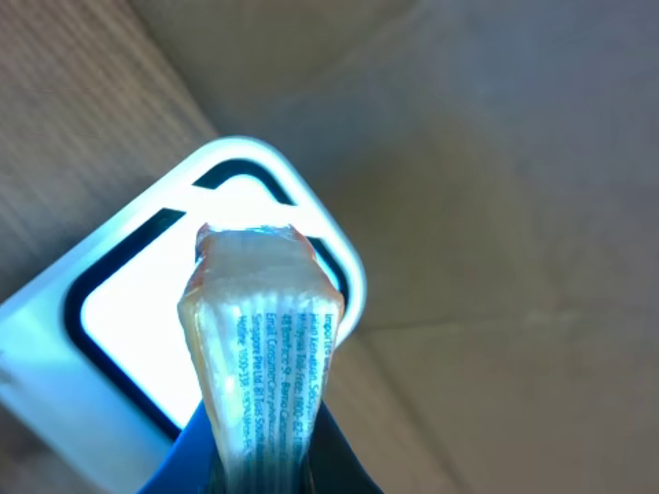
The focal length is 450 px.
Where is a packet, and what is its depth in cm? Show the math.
Position in the image: (261, 308)
Edges: (193, 359), (330, 361)
Size in pixels = √((330 - 193)² + (361 - 359)²) = 137 px
Real size ≈ 2.0 cm
Depth = focal length × real size / size in pixels = 450 × 2.0 / 137 = 6.6 cm
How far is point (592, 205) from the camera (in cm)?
16.7
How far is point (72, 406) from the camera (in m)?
0.134
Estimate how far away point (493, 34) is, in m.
0.154
